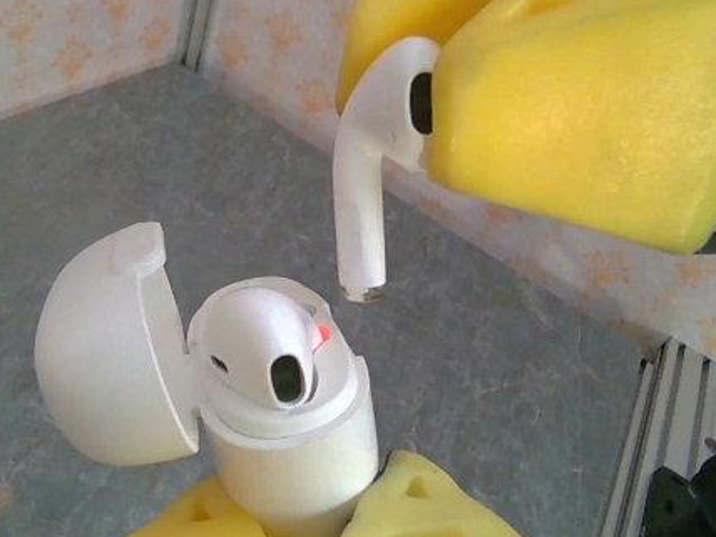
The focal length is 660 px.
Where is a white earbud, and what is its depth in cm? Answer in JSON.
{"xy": [383, 122], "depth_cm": 7.4}
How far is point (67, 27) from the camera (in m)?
0.744
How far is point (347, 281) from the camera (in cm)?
8.7
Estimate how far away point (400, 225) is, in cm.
78.2
